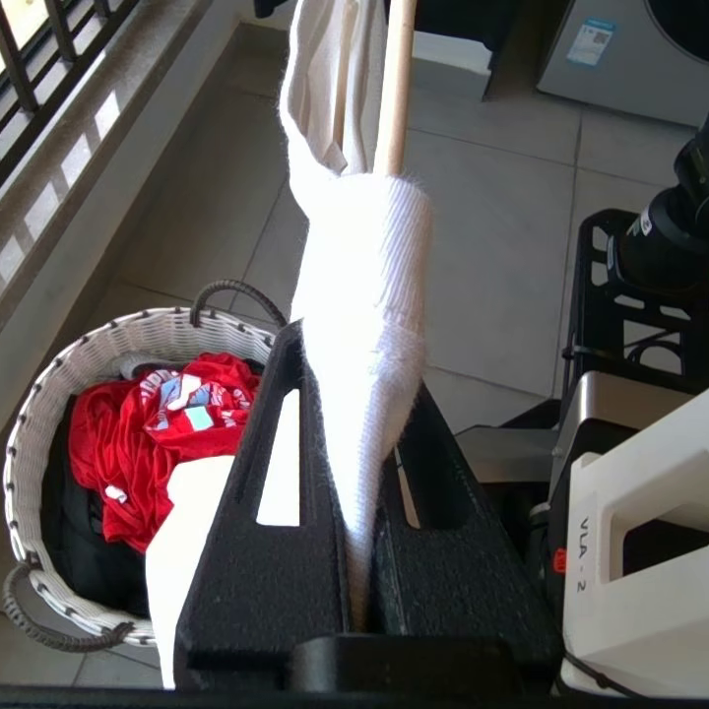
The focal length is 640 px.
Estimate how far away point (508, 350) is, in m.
1.143
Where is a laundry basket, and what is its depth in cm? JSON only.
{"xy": [170, 333], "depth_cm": 79.9}
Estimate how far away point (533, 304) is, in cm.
119.8
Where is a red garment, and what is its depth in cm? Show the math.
Location: (148, 426)
Edge pixels: (96, 490), (221, 353)
Size in the image = sqrt((221 - 96)**2 + (490 - 353)**2) = 185 px
Actual size ~ 21.4 cm
Depth = focal length * actual size / size in the image = 640 * 21.4 / 185 = 74.0 cm
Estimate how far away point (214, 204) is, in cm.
129.3
